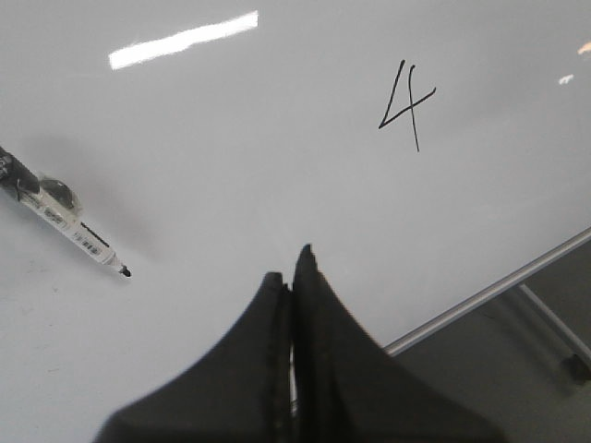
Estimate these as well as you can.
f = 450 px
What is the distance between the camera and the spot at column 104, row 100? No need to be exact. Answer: 0.34 m
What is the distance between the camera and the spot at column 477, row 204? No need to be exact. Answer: 0.51 m
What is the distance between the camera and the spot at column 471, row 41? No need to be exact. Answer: 0.45 m
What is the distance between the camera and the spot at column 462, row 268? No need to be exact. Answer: 0.53 m
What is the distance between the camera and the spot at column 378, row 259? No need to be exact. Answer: 0.48 m
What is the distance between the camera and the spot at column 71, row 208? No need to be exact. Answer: 0.33 m
